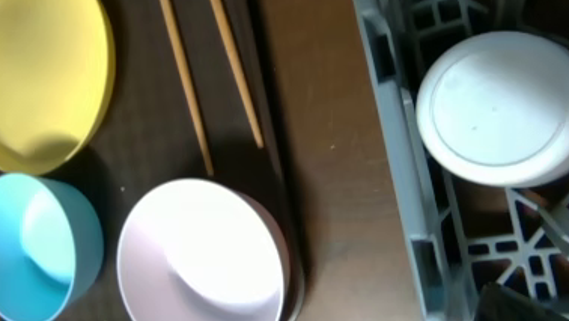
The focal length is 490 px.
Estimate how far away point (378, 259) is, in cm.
29.6
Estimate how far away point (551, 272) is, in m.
0.246
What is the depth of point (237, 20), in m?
0.334
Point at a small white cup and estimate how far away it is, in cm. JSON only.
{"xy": [509, 107], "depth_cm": 18.4}
